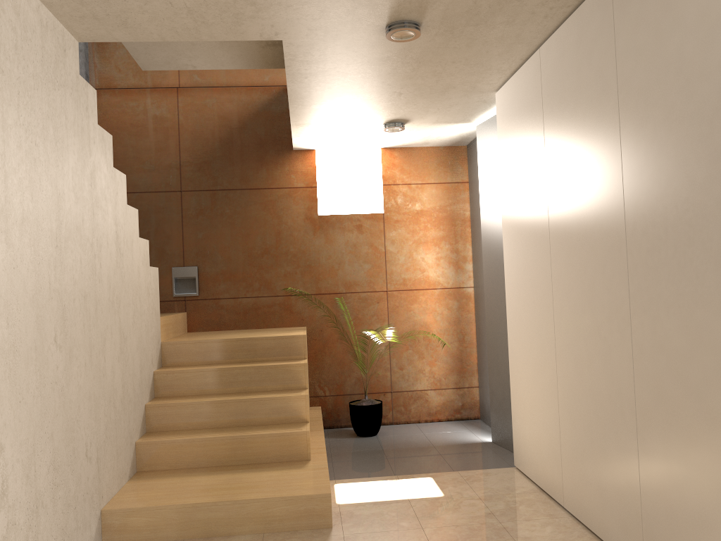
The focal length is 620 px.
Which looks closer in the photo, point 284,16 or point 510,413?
point 284,16

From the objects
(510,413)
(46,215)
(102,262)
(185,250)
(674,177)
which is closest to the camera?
(674,177)

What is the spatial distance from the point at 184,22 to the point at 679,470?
110 inches

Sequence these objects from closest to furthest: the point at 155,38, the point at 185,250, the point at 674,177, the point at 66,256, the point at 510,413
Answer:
the point at 674,177 → the point at 66,256 → the point at 155,38 → the point at 510,413 → the point at 185,250

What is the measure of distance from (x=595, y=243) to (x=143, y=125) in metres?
4.21

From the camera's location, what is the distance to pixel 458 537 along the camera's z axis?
119 inches

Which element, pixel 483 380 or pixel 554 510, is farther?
pixel 483 380

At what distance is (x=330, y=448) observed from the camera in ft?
16.2

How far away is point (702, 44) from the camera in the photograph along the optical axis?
6.65 feet

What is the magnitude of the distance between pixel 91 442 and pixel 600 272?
2.53 m

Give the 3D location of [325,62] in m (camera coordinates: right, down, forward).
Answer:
(-0.20, -1.17, 3.50)

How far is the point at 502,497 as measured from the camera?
355 centimetres

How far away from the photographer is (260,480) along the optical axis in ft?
11.4

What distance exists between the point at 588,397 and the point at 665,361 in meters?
0.70

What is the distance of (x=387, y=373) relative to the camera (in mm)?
5668

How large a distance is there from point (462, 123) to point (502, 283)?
134 cm

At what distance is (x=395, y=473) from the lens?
13.8 ft

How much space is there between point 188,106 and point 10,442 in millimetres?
3969

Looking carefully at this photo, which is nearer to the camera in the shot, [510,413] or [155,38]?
[155,38]

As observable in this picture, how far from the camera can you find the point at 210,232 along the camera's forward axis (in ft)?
18.3

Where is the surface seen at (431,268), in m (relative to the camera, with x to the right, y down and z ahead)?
(0.66, -0.02, 5.73)

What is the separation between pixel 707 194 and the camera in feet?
6.66

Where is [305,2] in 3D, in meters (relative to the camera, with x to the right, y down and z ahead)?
(-0.24, -1.19, 2.76)
